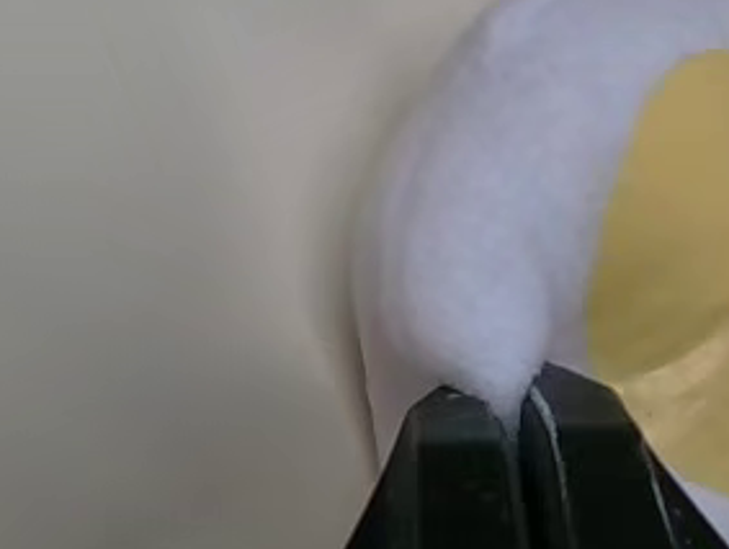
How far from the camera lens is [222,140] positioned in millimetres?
140

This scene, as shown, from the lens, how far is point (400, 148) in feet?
0.387

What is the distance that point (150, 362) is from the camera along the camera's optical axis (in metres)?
0.128

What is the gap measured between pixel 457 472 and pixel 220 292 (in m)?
0.066

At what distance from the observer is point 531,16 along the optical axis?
0.122 metres

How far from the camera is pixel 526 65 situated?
0.117 meters

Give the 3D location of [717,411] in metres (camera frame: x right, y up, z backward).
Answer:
(0.044, -0.017, -0.125)

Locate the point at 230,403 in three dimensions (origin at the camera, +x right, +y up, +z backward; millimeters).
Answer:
(-17, -17, -131)

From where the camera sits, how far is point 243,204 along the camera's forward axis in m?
0.139

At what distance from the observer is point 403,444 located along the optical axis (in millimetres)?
80

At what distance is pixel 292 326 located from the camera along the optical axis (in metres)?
0.138

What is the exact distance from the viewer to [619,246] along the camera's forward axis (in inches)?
4.52

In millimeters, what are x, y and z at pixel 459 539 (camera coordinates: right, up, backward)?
(6, -18, -68)
